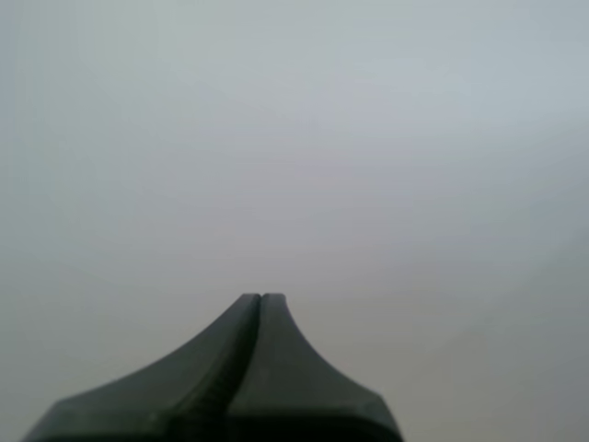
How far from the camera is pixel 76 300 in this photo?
0.408 m

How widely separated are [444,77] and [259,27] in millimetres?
241

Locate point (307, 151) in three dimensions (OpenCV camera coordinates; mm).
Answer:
(8, -84, 441)

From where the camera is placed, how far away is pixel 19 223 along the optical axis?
1.300 ft

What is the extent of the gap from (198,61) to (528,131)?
432mm

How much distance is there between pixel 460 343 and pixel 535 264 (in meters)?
0.149

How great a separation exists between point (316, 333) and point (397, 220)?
176 millimetres

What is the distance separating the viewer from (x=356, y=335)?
45.8 cm

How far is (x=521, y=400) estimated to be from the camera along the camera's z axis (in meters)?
0.500

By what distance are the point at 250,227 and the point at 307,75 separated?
0.662ft

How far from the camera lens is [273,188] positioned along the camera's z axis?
0.432 m

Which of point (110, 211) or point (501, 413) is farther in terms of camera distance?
point (501, 413)

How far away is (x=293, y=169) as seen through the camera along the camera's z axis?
0.435 m

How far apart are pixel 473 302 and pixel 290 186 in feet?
0.951

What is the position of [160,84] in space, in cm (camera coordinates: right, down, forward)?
(-16.9, -16.3, 42.8)

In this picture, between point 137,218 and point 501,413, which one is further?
point 501,413

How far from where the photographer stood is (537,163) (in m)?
0.471

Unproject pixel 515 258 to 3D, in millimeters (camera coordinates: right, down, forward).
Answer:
(289, 52, 479)

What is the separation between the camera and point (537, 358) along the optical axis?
498 millimetres

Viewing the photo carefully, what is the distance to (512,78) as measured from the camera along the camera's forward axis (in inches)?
18.19
